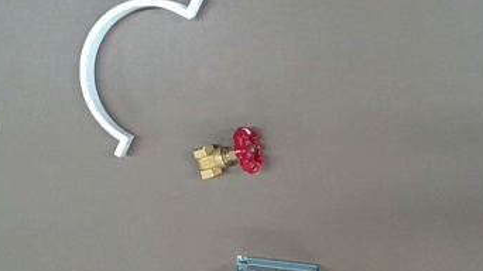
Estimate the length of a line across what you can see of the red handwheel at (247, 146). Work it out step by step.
True span ≈ 4.9 cm
Opposite edges: (244, 128), (253, 172)
Span in the image = √((253 − 244)² + (172 − 128)²) = 45 px
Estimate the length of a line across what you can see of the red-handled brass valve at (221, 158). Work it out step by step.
True span ≈ 7.4 cm
Opposite edges: (199, 167), (260, 145)
Span in the image = √((260 − 199)² + (167 − 145)²) = 65 px
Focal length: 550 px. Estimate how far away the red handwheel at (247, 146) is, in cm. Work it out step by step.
Depth = focal length × true span ÷ span in the image = 550 × 4.9 ÷ 45 = 59.9 cm
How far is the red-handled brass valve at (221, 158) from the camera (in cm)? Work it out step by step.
Depth = focal length × true span ÷ span in the image = 550 × 7.4 ÷ 65 = 62.6 cm
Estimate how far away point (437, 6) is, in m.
0.578
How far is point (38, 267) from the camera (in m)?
0.680
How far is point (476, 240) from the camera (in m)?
0.625
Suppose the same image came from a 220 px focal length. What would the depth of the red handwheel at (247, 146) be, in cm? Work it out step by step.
Depth = focal length × true span ÷ span in the image = 220 × 4.9 ÷ 45 = 24.0 cm
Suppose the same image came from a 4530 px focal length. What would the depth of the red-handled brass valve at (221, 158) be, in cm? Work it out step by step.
Depth = focal length × true span ÷ span in the image = 4530 × 7.4 ÷ 65 = 515.7 cm
